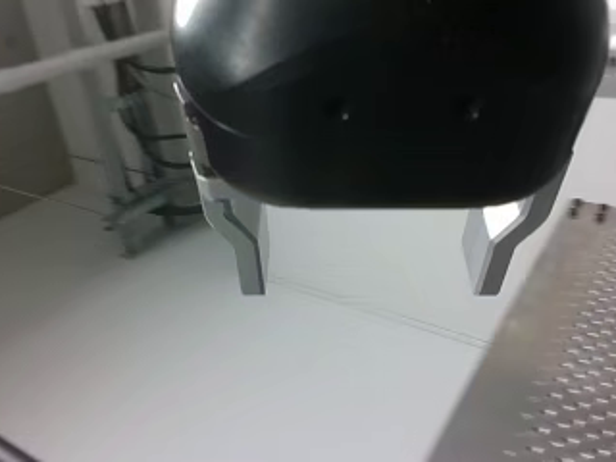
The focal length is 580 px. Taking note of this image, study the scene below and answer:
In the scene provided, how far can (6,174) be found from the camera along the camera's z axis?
2.38 m

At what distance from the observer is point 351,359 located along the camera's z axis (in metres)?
1.51

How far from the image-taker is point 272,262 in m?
1.80

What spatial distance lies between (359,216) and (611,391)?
3.648ft

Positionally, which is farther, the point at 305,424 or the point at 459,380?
the point at 459,380

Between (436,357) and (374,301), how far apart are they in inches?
9.40

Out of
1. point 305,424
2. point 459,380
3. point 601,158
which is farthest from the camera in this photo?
point 459,380

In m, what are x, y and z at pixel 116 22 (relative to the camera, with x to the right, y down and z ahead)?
(-0.571, -0.623, 1.783)

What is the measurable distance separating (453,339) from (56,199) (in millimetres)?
1772

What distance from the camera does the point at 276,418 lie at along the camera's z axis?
1.35 m

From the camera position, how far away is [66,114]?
2.39 meters

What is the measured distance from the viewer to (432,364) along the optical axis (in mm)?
1480

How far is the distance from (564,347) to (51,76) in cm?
145.7

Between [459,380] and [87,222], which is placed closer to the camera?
[459,380]

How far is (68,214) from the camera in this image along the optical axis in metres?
2.36

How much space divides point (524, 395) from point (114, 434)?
1134mm

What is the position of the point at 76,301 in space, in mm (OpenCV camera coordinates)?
(-712, 217, 1819)

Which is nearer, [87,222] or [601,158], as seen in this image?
[601,158]

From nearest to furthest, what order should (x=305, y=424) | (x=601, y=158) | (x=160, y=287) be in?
(x=601, y=158) → (x=305, y=424) → (x=160, y=287)

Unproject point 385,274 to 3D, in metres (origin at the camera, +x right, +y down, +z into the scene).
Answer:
(0.211, 0.117, 1.575)

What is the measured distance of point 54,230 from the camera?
2.25 m

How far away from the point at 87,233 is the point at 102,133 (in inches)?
19.93

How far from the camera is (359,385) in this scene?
143.0 centimetres
